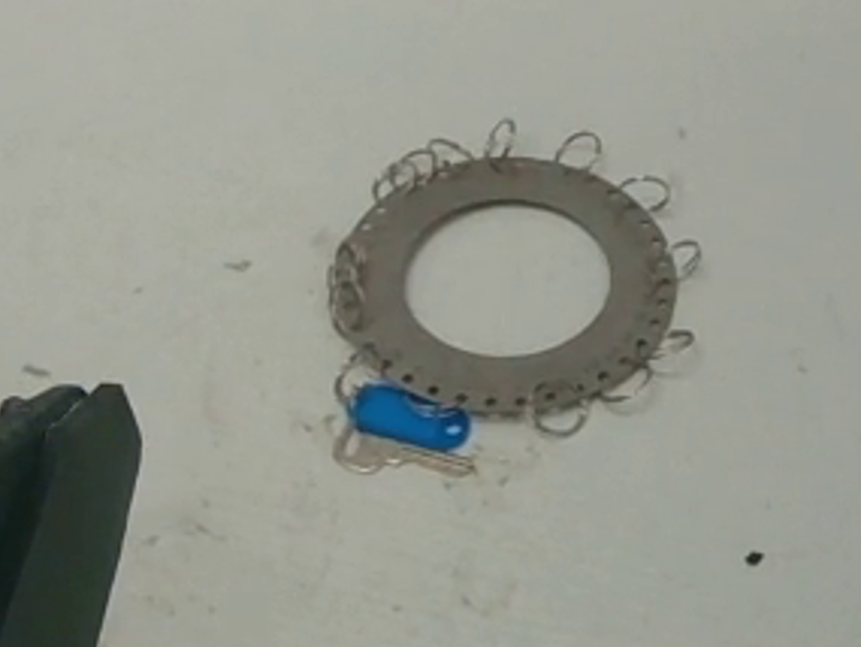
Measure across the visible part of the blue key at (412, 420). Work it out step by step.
True span ≈ 4.8 cm
Endpoints: (351, 399), (465, 438)
Apparent span = √((465 - 351)² + (438 - 399)²) = 120 px
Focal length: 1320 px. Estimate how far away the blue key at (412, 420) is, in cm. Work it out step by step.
Distance = focal length · true span / apparent span = 1320 · 4.8 / 120 = 52.8 cm
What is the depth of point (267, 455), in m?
0.498
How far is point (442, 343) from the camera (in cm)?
52.6
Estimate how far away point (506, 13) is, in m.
0.670
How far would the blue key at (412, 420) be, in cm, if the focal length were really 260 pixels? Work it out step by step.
Distance = focal length · true span / apparent span = 260 · 4.8 / 120 = 10.4 cm
